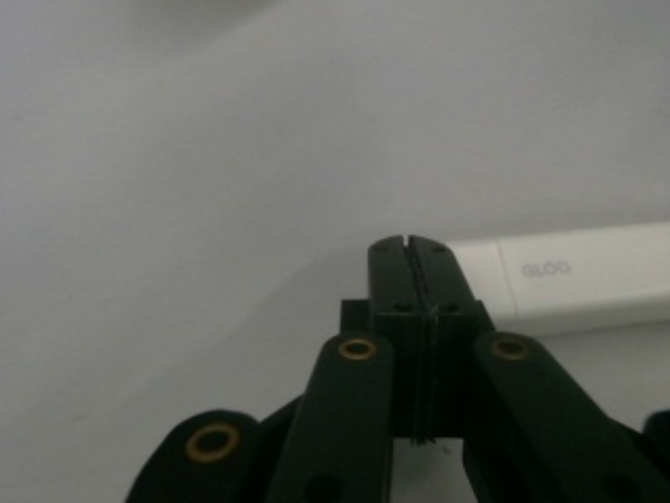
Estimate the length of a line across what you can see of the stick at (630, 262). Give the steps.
Physical size ≈ 2.2 cm
Edges: (627, 226), (636, 323)
Size in pixels = sqrt((636 - 627)^2 + (323 - 226)^2) = 97 px
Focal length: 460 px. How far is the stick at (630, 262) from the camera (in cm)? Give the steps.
Depth = focal length * physical size / size in pixels = 460 * 2.2 / 97 = 10.4 cm
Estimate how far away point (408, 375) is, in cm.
7.7
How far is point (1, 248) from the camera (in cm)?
11.3
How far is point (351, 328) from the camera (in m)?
0.084
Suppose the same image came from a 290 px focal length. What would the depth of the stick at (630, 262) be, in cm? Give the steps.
Depth = focal length * physical size / size in pixels = 290 * 2.2 / 97 = 6.6 cm
